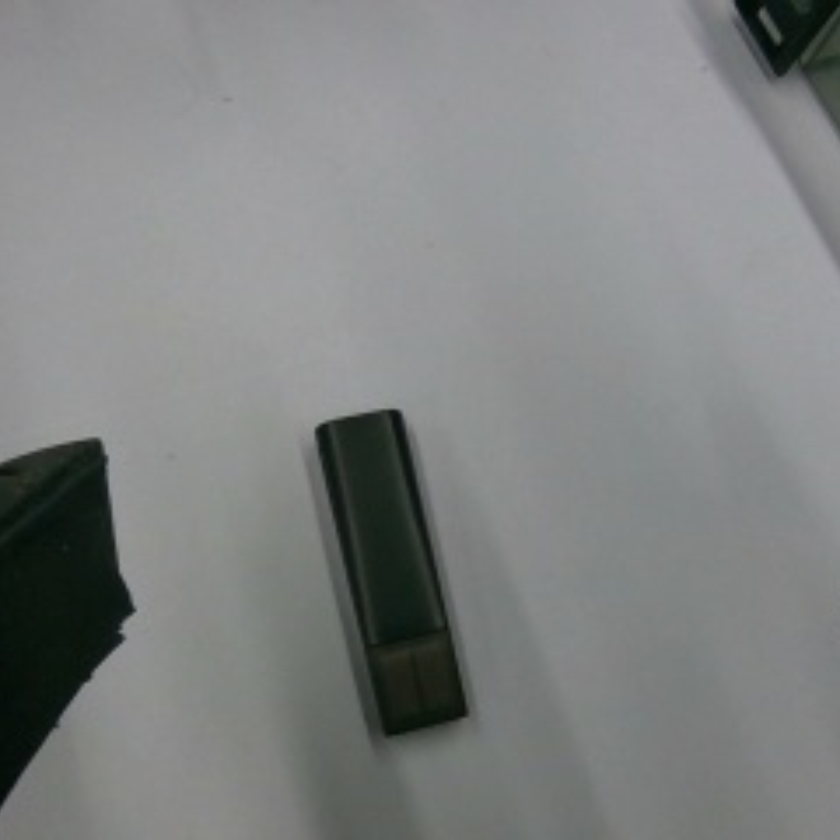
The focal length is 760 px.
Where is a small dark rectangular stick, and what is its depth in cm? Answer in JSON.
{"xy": [386, 568], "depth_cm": 14.8}
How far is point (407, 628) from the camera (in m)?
0.144
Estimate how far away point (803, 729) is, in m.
0.149
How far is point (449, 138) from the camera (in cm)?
19.2
